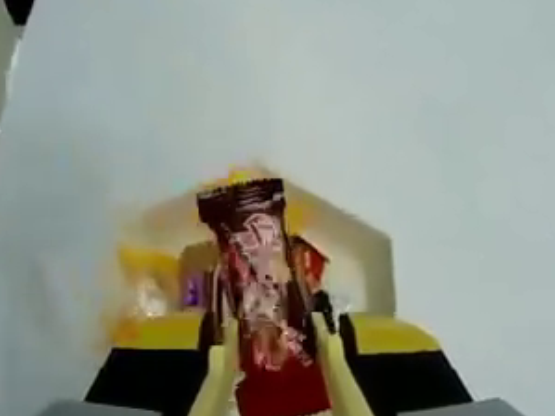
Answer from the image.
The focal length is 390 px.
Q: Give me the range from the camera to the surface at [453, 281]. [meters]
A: It's about 0.296 m away.
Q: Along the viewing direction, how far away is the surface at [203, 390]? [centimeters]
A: 7.3 cm or so.
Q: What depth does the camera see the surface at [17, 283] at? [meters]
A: Around 0.278 m.
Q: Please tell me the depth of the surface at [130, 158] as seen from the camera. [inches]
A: Depth: 13.2 in.
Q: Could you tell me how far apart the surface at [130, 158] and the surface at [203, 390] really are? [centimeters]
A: It comes to 29.8 cm.
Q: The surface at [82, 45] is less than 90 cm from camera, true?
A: Yes
